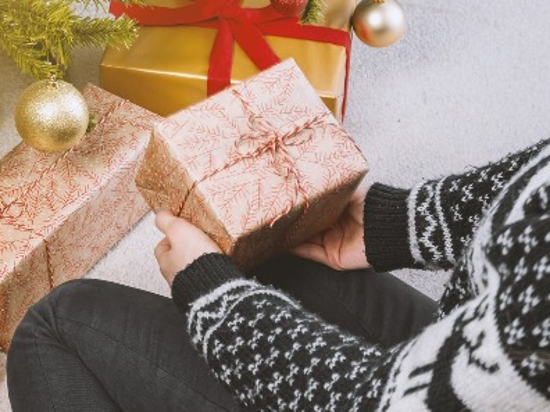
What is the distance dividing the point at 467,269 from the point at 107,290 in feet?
1.36

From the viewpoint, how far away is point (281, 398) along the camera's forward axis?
736 millimetres

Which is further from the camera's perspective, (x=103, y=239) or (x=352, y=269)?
(x=103, y=239)

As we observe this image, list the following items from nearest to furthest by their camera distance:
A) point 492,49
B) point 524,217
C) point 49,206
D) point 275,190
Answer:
point 524,217 → point 275,190 → point 49,206 → point 492,49

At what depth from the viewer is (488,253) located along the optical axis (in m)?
0.60

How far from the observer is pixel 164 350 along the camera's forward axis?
884 mm

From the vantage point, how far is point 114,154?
48.9 inches

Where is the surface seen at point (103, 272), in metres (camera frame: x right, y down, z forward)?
(-0.25, 0.10, 1.33)

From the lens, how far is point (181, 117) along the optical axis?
3.22 ft

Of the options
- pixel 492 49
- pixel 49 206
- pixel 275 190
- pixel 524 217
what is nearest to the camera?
pixel 524 217

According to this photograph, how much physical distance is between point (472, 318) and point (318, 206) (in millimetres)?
427

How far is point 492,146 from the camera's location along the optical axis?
1.56m

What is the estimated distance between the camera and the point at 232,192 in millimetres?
958

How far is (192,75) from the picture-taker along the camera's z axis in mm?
1350

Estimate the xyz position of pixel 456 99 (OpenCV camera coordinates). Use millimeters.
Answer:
(314, -185, 1621)

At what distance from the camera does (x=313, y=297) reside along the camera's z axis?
100 cm

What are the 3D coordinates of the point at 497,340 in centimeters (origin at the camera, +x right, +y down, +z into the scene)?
(14, 8, 56)

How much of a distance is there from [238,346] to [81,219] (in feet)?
1.68

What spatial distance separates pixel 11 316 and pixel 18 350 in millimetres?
219

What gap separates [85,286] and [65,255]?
262mm

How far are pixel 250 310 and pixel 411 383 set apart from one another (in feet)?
0.61

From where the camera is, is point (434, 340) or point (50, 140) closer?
point (434, 340)

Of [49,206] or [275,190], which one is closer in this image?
[275,190]
